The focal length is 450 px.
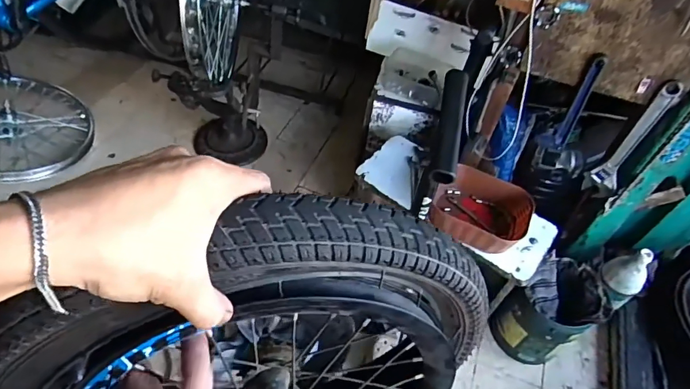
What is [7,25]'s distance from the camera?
1.18 metres

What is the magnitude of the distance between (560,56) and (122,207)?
804 mm

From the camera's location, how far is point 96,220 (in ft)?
0.63

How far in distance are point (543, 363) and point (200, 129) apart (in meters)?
1.15

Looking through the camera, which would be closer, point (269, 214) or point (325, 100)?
point (269, 214)

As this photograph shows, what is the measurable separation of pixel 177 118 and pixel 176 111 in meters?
0.02

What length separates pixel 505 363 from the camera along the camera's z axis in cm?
104.4

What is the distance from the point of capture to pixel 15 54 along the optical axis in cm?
155.9

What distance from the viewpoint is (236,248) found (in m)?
0.24

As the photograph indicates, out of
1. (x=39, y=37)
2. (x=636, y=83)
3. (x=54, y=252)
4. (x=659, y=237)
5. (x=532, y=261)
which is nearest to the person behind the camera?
(x=54, y=252)

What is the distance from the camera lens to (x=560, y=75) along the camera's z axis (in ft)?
2.68

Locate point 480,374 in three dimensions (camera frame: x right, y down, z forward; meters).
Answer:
(0.311, 0.411, 1.019)

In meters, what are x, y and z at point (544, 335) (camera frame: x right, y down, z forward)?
(0.415, 0.293, 0.926)

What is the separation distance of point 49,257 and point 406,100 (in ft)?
3.41

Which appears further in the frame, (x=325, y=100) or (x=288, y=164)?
(x=325, y=100)

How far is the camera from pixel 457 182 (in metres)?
1.05

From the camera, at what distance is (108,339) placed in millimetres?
265

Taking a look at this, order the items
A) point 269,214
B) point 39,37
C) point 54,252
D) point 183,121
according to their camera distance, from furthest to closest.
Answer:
point 39,37
point 183,121
point 269,214
point 54,252

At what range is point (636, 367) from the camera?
40.54 inches

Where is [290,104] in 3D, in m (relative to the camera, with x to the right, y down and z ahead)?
(-0.192, -0.318, 1.576)

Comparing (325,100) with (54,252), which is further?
(325,100)

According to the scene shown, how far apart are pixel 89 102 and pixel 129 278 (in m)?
1.51

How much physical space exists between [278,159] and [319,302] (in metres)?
1.11
